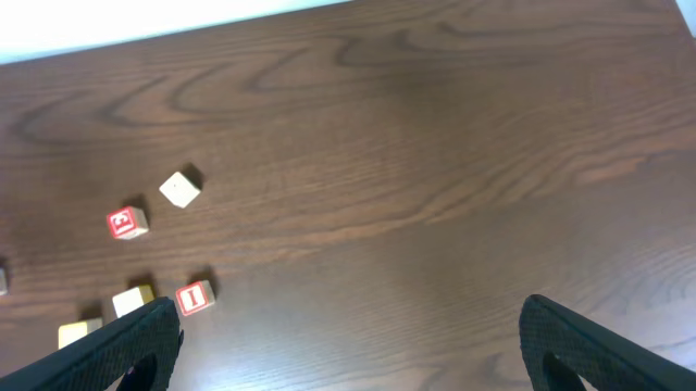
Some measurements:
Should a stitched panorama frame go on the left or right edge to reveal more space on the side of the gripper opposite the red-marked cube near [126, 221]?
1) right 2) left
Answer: 1
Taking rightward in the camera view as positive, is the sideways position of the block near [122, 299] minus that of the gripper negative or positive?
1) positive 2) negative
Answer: 2
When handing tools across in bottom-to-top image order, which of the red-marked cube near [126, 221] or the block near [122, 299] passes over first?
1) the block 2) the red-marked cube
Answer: 1
